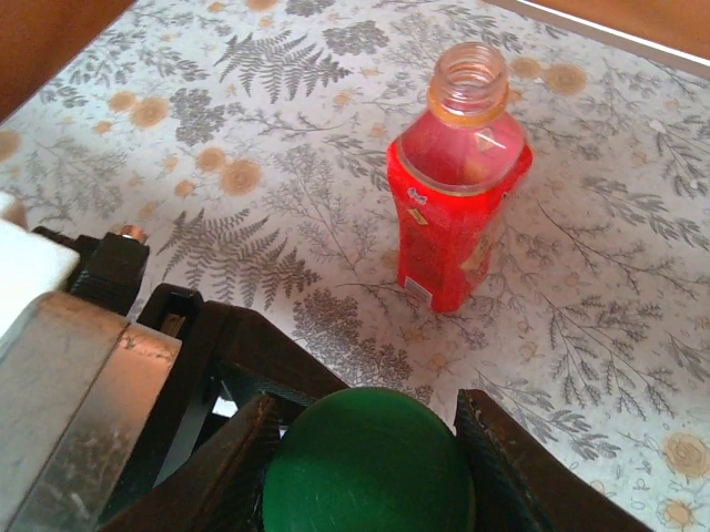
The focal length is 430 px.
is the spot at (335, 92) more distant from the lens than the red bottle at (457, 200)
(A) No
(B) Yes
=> (B)
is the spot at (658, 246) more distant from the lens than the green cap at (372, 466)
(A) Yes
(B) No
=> (A)
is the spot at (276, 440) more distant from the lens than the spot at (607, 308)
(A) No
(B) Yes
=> (A)
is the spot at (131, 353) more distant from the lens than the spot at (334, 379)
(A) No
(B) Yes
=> (A)
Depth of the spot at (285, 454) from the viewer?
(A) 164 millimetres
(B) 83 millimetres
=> (B)
